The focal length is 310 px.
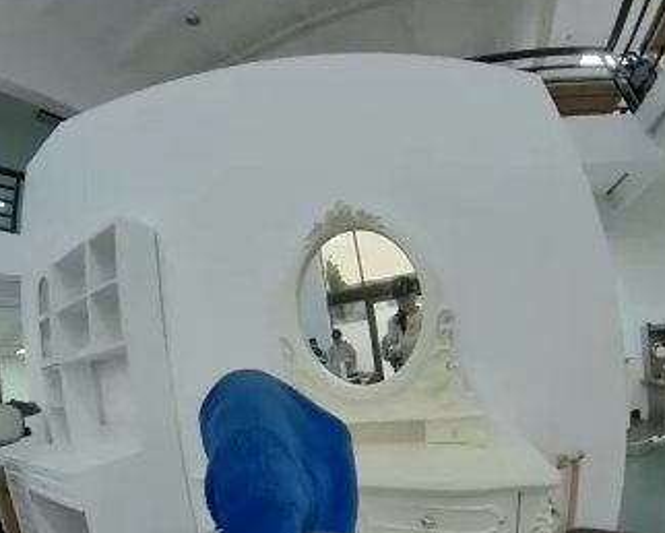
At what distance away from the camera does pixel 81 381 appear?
135.1cm

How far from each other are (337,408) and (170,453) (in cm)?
87.7

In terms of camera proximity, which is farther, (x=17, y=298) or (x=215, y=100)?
(x=17, y=298)

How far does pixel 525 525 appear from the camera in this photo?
1.590 feet

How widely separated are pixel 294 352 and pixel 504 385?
0.73 meters

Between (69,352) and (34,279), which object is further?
(34,279)

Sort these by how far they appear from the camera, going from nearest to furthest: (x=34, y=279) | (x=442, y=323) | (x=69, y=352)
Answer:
(x=442, y=323), (x=69, y=352), (x=34, y=279)

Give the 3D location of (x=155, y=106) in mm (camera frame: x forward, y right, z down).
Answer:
(1817, -1036, -1084)

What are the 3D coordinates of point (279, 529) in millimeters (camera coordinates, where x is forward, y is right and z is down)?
(71, -13, 78)

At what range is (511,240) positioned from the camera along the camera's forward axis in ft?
3.43

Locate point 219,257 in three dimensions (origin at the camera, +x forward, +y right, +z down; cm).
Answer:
(136.9, -49.5, -5.8)

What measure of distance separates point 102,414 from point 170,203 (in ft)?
4.28

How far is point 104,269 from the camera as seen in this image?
4.482ft

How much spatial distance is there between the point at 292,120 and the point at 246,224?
0.51 meters

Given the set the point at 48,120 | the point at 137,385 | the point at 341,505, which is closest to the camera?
the point at 341,505

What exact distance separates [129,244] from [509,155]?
1.63m

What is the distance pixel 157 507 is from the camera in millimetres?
955

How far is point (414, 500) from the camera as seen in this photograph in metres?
0.56

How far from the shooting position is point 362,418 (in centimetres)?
92.6

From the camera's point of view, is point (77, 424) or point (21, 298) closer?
point (77, 424)

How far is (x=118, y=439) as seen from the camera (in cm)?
120.4

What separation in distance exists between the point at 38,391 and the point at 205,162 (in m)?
2.04

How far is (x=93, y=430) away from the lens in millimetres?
1293
